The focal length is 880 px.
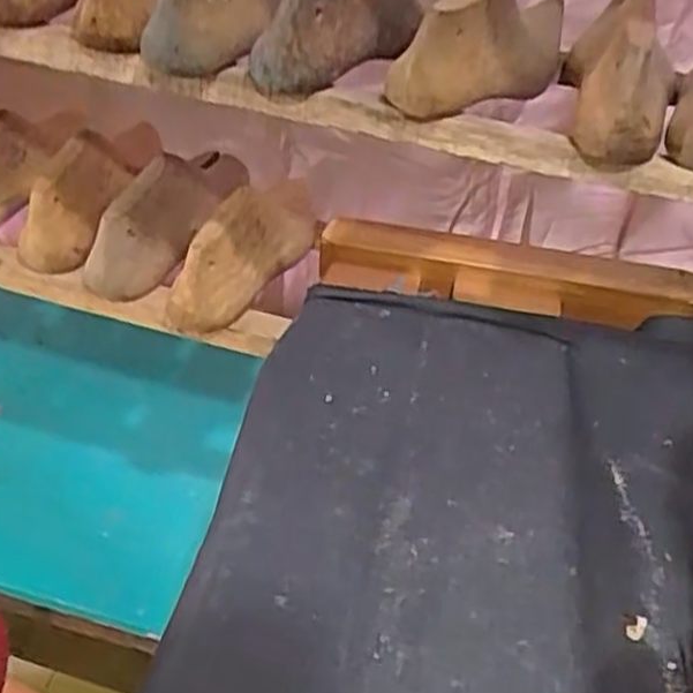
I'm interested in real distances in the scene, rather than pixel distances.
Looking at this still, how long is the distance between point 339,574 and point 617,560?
185 millimetres

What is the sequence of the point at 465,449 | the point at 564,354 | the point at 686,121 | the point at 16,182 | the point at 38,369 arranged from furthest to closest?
1. the point at 38,369
2. the point at 16,182
3. the point at 564,354
4. the point at 465,449
5. the point at 686,121

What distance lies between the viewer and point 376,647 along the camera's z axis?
1.532 ft

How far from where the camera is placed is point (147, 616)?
0.78 m

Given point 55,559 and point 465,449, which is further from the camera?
point 55,559

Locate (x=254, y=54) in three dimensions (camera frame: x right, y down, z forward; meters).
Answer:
(-0.060, -0.191, 0.575)

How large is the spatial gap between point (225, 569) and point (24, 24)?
392 mm

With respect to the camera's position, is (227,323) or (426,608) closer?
(426,608)

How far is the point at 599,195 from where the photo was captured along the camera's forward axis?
102.5 centimetres

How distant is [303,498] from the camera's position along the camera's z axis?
0.54 meters

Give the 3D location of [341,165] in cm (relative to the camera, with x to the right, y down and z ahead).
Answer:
(-0.6, -24.0, 116.3)

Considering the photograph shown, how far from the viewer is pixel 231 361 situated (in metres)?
0.99

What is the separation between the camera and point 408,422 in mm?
607

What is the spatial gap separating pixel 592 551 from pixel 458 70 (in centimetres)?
31.6

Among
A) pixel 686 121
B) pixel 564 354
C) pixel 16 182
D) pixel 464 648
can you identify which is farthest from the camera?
pixel 16 182

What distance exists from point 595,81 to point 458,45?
93 millimetres

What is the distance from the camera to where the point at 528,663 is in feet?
1.53

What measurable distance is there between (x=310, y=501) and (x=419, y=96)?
0.27 meters

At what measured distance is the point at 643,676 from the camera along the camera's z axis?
0.50 m

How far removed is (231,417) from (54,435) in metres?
0.19

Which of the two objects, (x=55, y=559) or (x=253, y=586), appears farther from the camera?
(x=55, y=559)

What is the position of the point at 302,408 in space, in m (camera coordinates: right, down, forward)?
(-0.030, 0.043, 0.605)

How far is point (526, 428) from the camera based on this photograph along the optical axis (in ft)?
1.99
